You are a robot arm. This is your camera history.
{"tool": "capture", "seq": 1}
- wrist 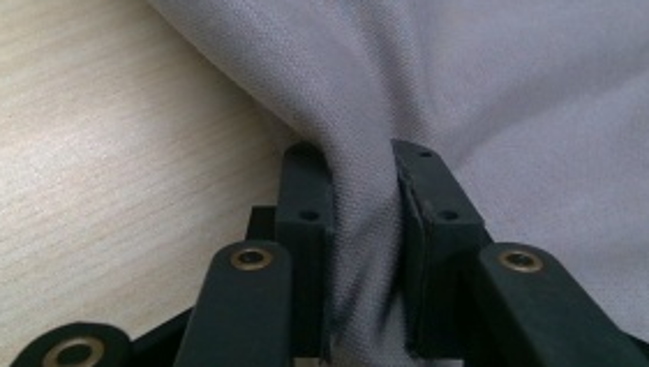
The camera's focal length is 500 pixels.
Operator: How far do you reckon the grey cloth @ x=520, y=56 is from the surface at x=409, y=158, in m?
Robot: 0.06 metres
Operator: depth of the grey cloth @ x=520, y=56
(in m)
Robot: 0.14 metres
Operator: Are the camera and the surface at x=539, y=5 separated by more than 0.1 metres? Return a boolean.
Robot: true
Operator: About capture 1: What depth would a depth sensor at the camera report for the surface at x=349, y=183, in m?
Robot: 0.09 metres
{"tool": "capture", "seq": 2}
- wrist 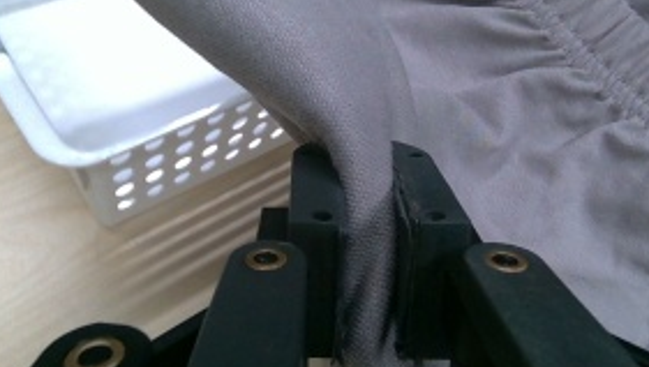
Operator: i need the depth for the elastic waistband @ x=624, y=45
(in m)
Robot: 0.19 metres
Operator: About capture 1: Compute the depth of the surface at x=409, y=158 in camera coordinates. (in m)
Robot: 0.10 metres
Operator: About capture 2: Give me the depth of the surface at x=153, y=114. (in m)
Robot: 0.30 metres
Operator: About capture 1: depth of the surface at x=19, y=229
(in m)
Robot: 0.11 metres
